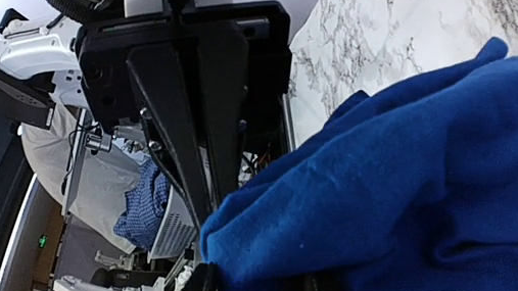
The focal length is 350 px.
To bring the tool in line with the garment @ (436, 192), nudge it right.
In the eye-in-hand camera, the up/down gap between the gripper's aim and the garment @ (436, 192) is 0.030 m up.
